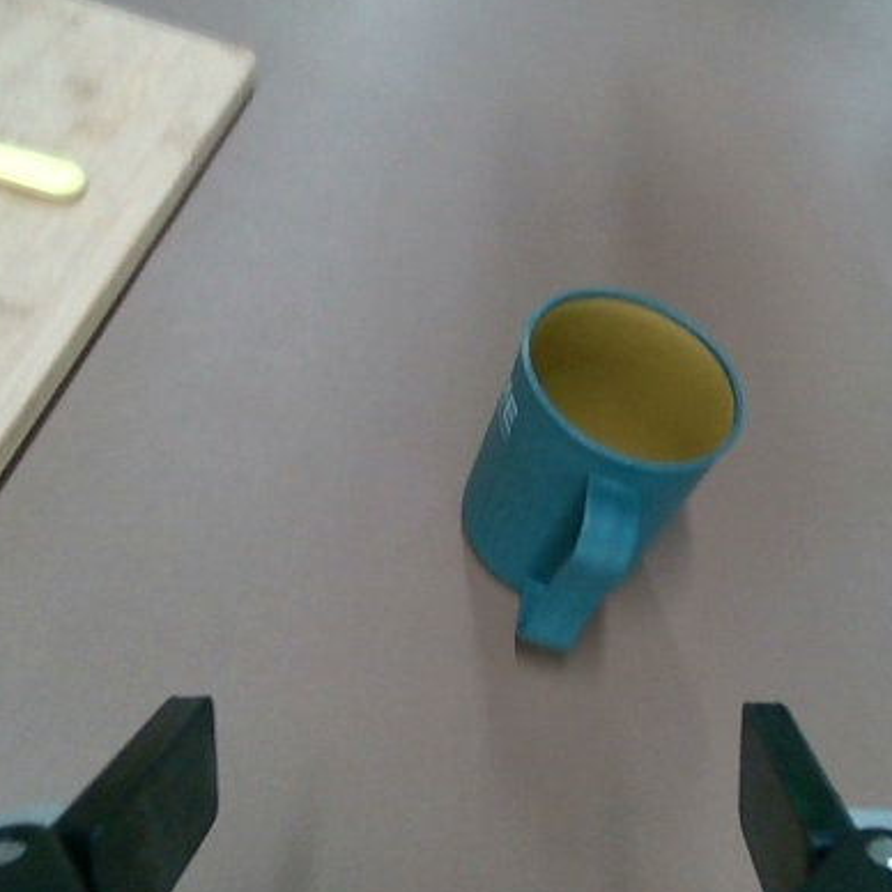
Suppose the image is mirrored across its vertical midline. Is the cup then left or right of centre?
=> left
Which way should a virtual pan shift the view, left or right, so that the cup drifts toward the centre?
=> right
